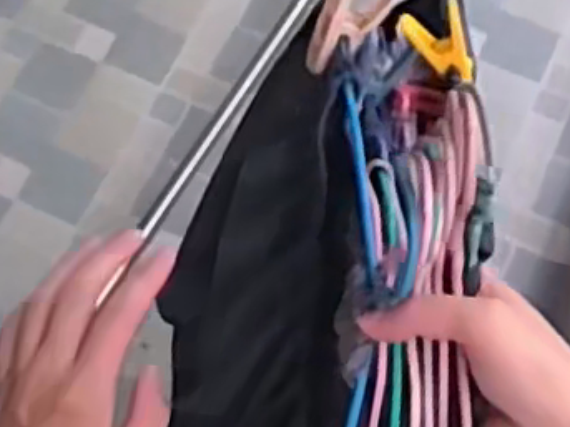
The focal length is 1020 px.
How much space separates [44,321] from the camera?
1.479 ft

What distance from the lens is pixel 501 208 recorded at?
166.5 centimetres

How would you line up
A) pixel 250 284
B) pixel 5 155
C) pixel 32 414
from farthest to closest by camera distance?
pixel 5 155 → pixel 250 284 → pixel 32 414

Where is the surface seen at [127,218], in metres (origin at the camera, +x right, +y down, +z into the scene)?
(-0.249, 0.008, 1.588)

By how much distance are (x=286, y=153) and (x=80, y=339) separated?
7.63 inches

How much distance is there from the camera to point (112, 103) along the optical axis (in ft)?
5.397

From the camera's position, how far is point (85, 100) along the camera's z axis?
5.392 feet

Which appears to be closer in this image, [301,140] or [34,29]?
[301,140]

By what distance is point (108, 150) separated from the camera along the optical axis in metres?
1.624

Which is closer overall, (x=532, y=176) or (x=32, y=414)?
(x=32, y=414)

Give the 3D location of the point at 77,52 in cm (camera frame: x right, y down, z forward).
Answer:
(-34.1, -26.5, 165.0)

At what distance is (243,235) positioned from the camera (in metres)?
0.669

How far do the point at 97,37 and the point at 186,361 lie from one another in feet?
3.064

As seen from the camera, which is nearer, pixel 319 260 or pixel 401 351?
pixel 401 351

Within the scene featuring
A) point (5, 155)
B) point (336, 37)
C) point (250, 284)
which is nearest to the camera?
point (336, 37)

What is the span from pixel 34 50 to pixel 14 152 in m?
0.174

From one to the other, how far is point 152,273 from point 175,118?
47.92 inches

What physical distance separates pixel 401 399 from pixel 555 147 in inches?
52.19

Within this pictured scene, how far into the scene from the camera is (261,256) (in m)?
0.632

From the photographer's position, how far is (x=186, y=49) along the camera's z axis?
170.7 cm

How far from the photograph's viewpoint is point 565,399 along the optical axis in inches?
16.58

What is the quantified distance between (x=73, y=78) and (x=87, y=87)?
0.025m

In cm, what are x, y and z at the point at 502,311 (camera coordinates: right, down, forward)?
(8.9, 4.0, 42.7)
